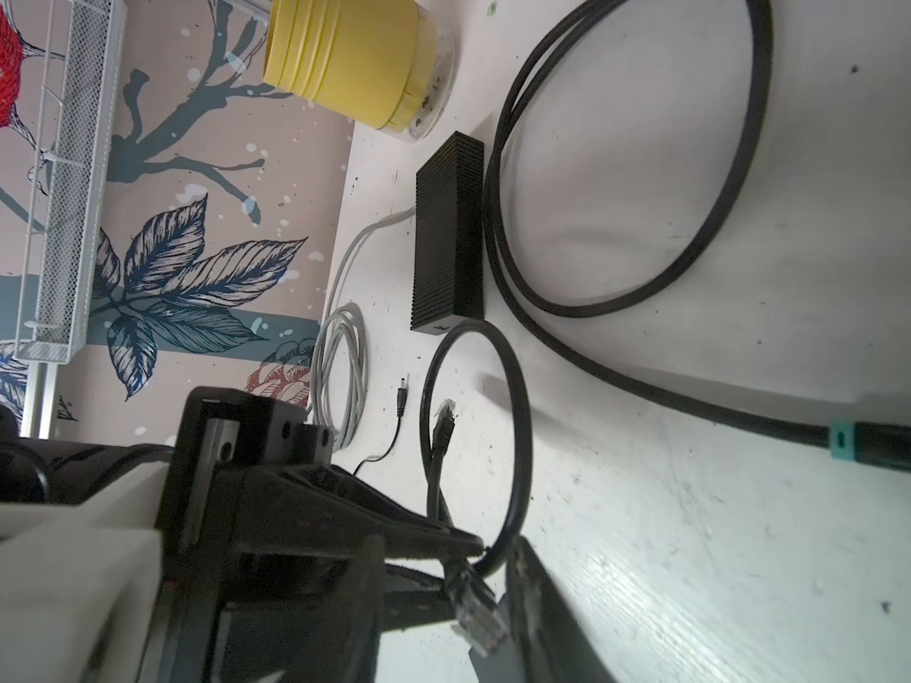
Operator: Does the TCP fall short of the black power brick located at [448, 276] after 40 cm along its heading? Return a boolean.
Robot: False
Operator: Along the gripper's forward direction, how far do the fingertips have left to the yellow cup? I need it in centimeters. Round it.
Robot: 33
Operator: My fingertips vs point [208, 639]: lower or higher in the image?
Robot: Higher
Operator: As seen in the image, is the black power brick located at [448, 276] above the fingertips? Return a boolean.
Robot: True
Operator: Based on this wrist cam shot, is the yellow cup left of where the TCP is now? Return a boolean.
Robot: True
